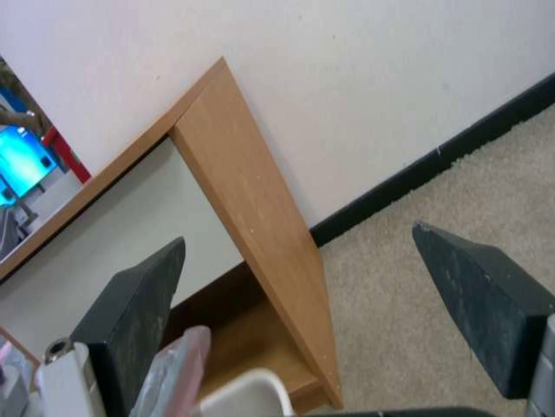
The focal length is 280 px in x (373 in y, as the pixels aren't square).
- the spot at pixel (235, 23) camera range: 62 cm
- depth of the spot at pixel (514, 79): 69 cm
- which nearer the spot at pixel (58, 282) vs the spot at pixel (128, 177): The spot at pixel (128, 177)
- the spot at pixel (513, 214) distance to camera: 56 cm
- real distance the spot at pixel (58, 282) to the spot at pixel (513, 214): 80 cm
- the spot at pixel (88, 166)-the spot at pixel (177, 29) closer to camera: The spot at pixel (177, 29)
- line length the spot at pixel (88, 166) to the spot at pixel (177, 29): 36 cm
